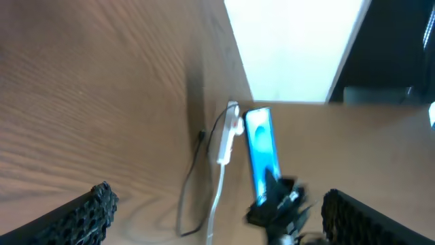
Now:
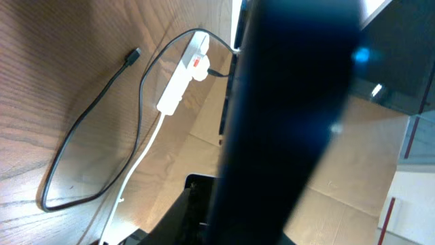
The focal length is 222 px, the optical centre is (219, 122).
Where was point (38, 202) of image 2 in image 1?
[177, 230]
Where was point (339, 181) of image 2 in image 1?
[387, 181]
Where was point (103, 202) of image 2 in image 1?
[202, 236]
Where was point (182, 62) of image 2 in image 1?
[225, 126]
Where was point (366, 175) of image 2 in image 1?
[410, 169]
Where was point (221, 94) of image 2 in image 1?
hidden
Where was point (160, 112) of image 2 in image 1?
[220, 164]
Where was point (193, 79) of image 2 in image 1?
[235, 134]
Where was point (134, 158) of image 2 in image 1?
[212, 200]
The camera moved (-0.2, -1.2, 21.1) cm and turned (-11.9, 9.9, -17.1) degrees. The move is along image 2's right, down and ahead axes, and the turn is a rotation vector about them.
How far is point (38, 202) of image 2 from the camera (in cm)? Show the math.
In image 1: (177, 230)
Lens distortion: small
Corrected for the turn = (177, 230) rotated by (11.9, -9.9, 17.1) degrees = (117, 161)
Disparity in x = 117 - 38 = 79 px
Pixels from centre = 117 - 219 = -102 px
Depth = (focal length × move right - pixels from centre × move ahead) / disparity = (222 × (-0.2) - (-102) × 21.1) / 79 = (-44.4 - (-2152.2)) / 79 = 2107.8 / 79 = 26.7 cm
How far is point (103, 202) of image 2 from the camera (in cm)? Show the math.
In image 1: (202, 236)
Lens distortion: small
Corrected for the turn = (202, 236) rotated by (11.9, -9.9, 17.1) degrees = (140, 171)
Disparity in x = 140 - 103 = 37 px
Pixels from centre = 140 - 219 = -79 px
Depth = (focal length × move right - pixels from centre × move ahead) / disparity = (222 × (-0.2) - (-79) × 21.1) / 37 = (-44.4 - (-1666.9)) / 37 = 1622.5 / 37 = 43.9 cm
